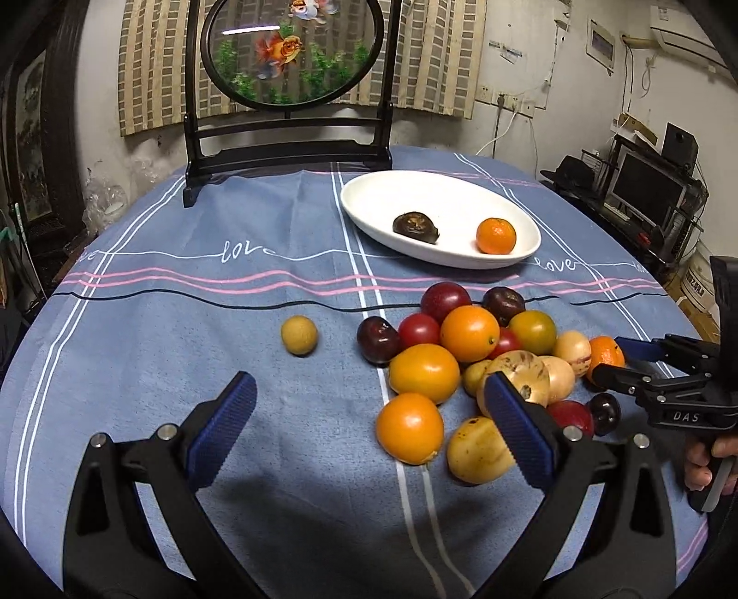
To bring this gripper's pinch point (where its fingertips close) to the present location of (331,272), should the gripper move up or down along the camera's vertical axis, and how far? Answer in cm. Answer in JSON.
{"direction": "up", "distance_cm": 5.3}

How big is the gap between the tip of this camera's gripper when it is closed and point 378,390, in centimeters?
5.3

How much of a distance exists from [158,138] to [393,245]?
122.6 centimetres

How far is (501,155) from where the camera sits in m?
1.12

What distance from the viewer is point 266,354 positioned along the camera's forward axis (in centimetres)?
18.5

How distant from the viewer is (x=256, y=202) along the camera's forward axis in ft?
1.16

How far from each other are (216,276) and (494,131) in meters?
1.30

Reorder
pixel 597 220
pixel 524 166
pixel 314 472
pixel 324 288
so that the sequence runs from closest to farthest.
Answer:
pixel 314 472
pixel 324 288
pixel 597 220
pixel 524 166

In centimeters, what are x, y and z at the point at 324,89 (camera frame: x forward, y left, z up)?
(38.2, 7.4, 34.0)

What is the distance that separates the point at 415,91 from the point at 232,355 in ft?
3.40

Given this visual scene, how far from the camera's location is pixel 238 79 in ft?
1.07

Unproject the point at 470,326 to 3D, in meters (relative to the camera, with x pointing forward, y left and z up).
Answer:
(0.164, -0.062, -0.021)

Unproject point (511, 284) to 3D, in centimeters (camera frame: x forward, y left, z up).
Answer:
(26.5, -14.6, 0.8)

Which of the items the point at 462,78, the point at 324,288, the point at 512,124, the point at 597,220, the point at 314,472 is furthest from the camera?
the point at 512,124

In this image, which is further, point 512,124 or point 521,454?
point 512,124

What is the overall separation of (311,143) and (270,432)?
0.46 meters

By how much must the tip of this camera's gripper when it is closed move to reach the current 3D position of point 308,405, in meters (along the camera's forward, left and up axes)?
(0.029, 0.037, -0.034)

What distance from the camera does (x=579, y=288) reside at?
0.884ft

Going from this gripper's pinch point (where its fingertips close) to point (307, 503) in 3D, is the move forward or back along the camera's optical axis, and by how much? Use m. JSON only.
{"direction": "back", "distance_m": 0.019}

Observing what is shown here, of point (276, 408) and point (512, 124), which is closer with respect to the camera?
point (276, 408)

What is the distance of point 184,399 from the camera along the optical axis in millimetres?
144

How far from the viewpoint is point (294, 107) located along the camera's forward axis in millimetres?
389

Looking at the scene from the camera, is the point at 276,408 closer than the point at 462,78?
Yes

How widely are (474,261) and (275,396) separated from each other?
0.651 feet

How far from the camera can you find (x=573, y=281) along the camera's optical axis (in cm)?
28.3

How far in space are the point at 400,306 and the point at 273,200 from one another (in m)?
0.24

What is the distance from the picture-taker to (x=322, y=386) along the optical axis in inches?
6.80
